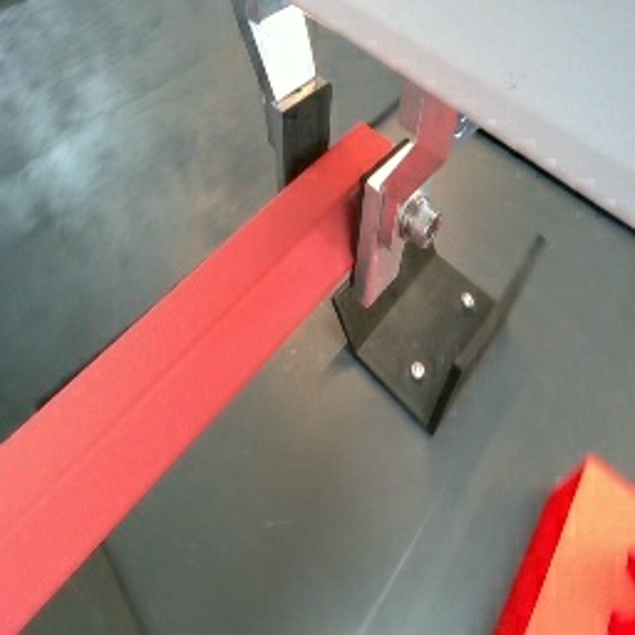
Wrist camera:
Distance of the spot at (497, 321) from the lens? Measure in millimetres. Leave out the unit. 274
Depth reading at the spot at (358, 187)? Measure in millimetres. Leave out the unit. 134
What's the spatial distance between the spot at (140, 107) and the spot at (601, 522)? Measure in millimetres. Leave out the unit. 401
Determine whether the spot at (162, 586) is positioned at a distance of less than 120 millimeters from the camera. Return a boolean. false
How much distance separates the camera from the spot at (140, 107)? Measure in millimetres. Leave out the unit. 334
Tell me how far it is between the spot at (556, 197) and the spot at (497, 321). Measure in millimetres. Leave out the unit. 221
Estimate the extra distance from the camera to the spot at (556, 197) compared with the spot at (343, 172). Measure in millimetres. Leave out the unit. 281
